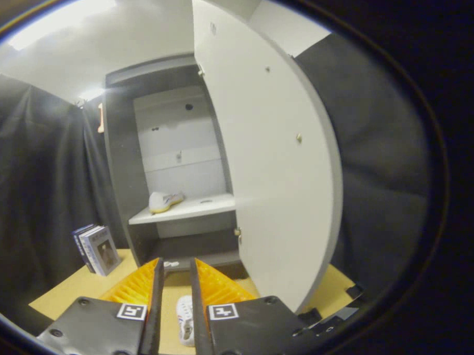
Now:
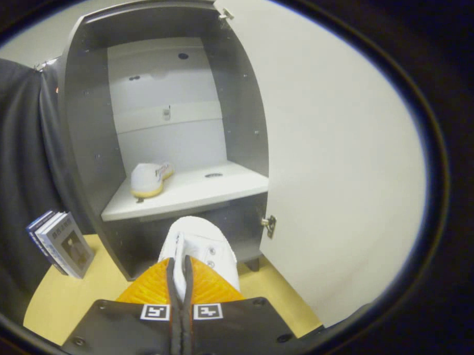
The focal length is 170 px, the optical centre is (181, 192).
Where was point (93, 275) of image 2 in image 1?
[115, 275]
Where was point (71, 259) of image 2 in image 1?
[102, 259]
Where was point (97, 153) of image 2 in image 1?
[129, 185]
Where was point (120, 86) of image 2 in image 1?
[145, 134]
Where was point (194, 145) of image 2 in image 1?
[199, 180]
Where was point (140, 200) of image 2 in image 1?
[153, 213]
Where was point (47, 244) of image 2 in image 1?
[86, 245]
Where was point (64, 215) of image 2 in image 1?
[102, 228]
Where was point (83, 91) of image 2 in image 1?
[119, 146]
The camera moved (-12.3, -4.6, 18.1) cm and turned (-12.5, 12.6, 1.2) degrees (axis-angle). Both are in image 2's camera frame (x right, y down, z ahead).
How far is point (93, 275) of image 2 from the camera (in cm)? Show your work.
Match in image 1: (115, 275)
Lens distortion: too large to triangulate
Depth by eye ≈ 48.7 cm
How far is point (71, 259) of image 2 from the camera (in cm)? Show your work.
Match in image 1: (102, 259)
Lens distortion: too large to triangulate
Depth by eye ≈ 45.2 cm
